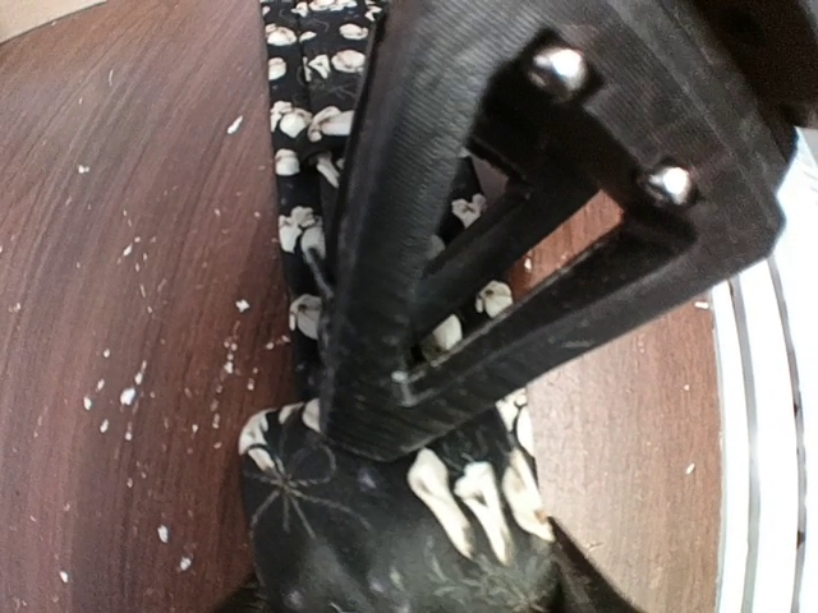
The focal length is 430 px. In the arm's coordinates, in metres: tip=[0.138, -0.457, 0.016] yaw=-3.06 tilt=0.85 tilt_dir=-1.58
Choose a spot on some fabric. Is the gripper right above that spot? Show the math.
Fabric: at (441, 529)
Spot straight below the gripper: (425, 538)
Gap right in the picture ≈ 0.001 m
Gap up in the picture ≈ 0.005 m
Picture right, in the arm's axes = (cos(yaw), sin(yaw)) = (cos(-3.06), sin(-3.06)) = (-0.997, -0.082)
Picture up, in the arm's axes = (-sin(yaw), cos(yaw)) = (0.082, -0.997)
Move = gap right × picture right + gap up × picture up = 0.001 × (-0.997, -0.082) + 0.005 × (0.082, -0.997) = (-0.001, -0.005) m
Goal = tip + move = (0.138, -0.457) + (-0.001, -0.005) = (0.137, -0.462) m
Length of the move = √((-0.001)² + (-0.005)²) = 0.005 m
Lined up (within 0.02 m)? 0.005 < 0.02, so yes
